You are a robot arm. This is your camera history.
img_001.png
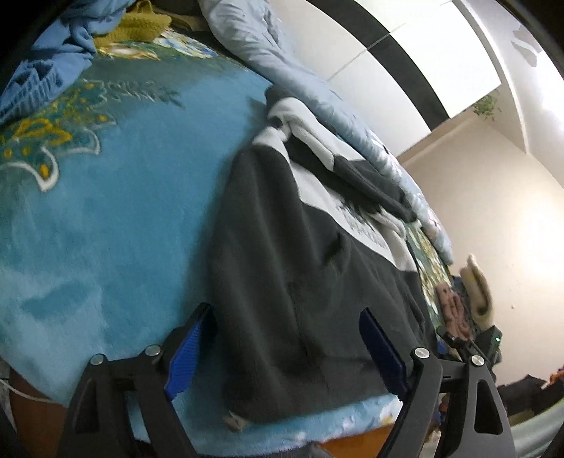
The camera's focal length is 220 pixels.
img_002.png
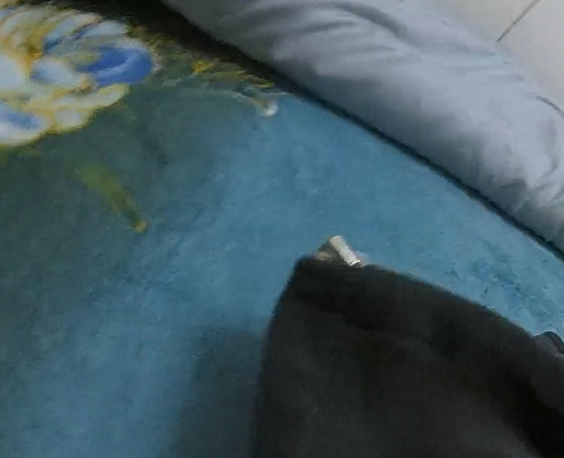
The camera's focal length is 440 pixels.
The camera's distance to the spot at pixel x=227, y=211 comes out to 0.23 m.
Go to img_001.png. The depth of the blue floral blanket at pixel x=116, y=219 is 0.10 m.
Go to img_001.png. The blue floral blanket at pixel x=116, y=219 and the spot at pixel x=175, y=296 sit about 0.06 m from each other.
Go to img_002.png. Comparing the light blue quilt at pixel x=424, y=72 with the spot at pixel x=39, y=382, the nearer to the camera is the spot at pixel x=39, y=382.
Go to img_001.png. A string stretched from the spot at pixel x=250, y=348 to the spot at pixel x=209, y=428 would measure 0.05 m.
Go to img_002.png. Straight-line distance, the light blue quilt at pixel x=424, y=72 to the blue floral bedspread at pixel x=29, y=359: 0.37 m.
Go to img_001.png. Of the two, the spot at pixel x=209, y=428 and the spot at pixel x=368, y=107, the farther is the spot at pixel x=368, y=107.
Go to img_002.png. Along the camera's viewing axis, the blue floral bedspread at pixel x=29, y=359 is 0.14 m out.
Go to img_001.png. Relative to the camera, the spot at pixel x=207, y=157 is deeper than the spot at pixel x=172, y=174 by 0.03 m.
